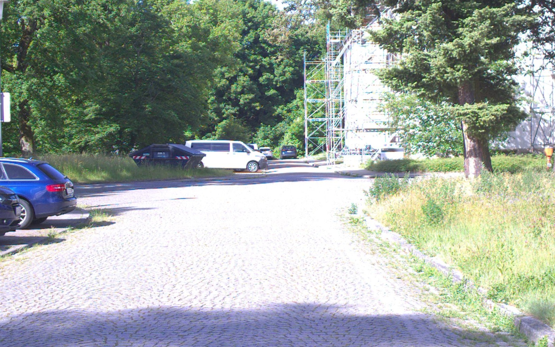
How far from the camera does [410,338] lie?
962cm

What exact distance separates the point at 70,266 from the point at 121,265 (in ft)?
2.25

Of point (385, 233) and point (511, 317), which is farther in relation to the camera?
point (385, 233)

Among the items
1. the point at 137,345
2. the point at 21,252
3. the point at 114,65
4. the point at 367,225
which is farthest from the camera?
the point at 114,65

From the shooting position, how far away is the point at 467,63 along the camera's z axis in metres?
30.6

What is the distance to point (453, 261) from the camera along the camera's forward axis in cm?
1512

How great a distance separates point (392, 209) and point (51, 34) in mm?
54497

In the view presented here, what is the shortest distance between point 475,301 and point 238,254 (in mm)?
5314

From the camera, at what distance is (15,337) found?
9.74 metres

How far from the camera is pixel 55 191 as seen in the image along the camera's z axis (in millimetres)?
24457

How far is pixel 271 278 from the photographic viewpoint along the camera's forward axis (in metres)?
13.7

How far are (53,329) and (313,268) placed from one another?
18.4 feet

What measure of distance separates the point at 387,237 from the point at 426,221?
74 centimetres

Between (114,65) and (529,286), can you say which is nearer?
(529,286)

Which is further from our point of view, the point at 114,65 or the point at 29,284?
the point at 114,65

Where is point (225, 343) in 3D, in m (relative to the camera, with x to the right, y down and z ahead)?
(-0.40, 1.29, 9.24)

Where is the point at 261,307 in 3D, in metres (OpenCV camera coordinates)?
(-0.15, 1.25, 11.34)

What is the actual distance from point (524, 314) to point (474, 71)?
2072 cm

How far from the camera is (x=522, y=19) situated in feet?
101

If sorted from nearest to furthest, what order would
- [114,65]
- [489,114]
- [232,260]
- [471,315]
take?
[471,315] → [232,260] → [489,114] → [114,65]

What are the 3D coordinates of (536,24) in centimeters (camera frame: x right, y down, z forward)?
(675, -386, 3121)

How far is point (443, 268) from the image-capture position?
14896 mm

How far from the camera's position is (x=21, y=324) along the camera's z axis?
10382 millimetres
